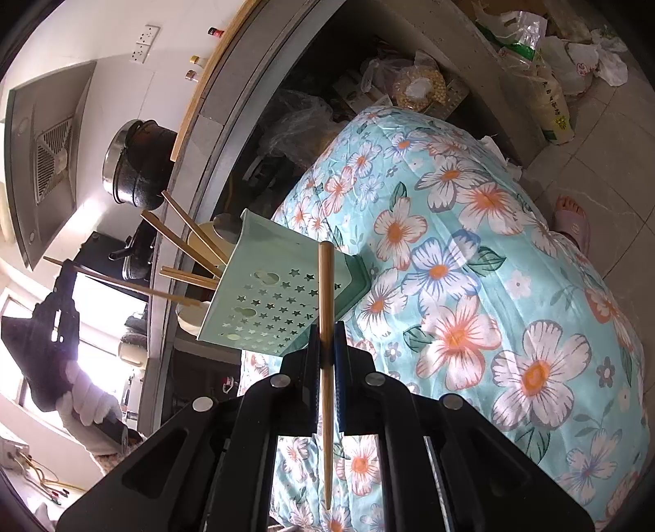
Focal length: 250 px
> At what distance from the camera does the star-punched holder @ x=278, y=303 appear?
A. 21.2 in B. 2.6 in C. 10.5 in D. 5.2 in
C. 10.5 in
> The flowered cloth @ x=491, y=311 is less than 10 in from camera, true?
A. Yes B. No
A. Yes
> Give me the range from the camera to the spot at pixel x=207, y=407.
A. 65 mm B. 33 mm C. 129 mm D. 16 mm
A. 65 mm
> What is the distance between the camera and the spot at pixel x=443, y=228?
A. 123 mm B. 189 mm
B. 189 mm
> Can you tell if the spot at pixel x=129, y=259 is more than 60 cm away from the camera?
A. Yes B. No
A. Yes
